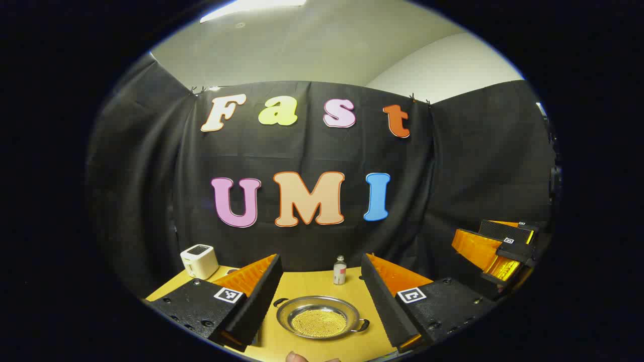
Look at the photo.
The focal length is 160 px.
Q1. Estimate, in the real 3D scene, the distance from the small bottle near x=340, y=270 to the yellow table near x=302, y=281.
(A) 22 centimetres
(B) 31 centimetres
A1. A

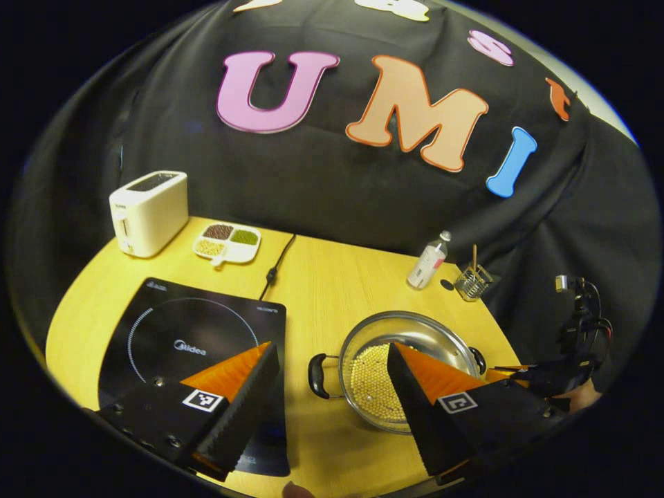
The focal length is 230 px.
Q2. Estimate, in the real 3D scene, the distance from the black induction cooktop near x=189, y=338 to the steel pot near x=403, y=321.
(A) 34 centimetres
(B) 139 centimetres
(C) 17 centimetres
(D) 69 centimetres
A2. A

